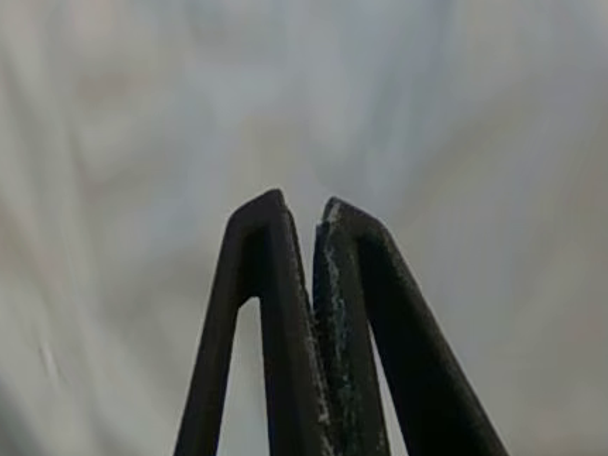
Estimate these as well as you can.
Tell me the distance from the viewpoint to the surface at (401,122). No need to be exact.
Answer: About 394 millimeters.
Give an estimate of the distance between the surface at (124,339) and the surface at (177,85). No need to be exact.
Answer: About 131 millimeters.
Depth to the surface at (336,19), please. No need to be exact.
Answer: About 473 millimeters.
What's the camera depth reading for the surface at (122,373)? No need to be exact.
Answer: About 429 millimeters.
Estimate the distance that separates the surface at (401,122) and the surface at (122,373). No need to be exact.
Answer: About 175 millimeters.
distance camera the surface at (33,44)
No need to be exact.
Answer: About 475 millimeters.
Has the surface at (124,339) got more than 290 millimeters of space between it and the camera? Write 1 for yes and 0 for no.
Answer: 1
